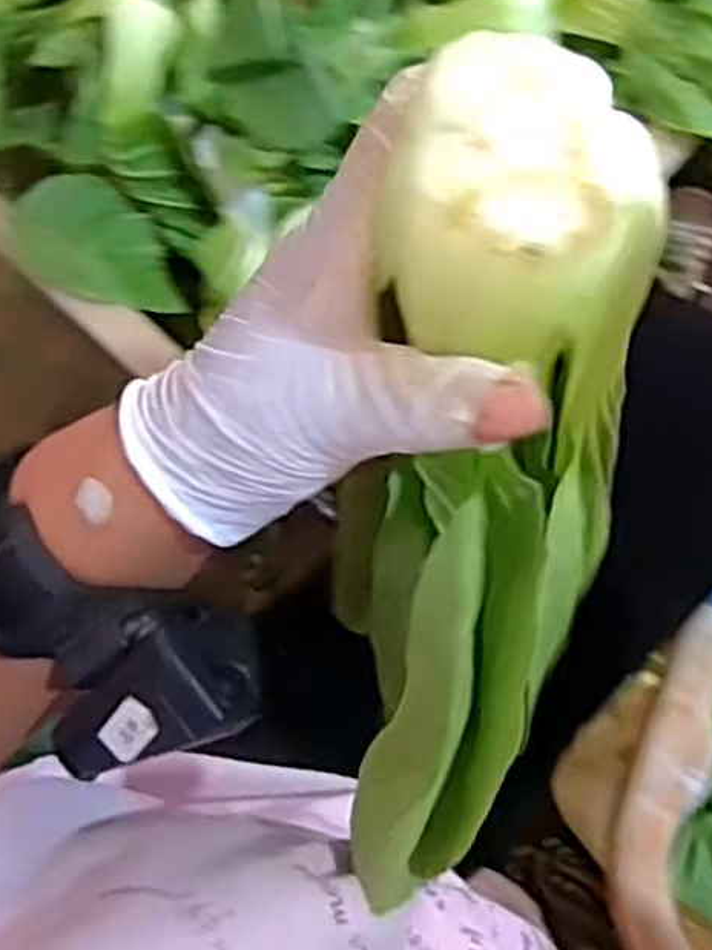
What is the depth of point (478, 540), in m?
0.214
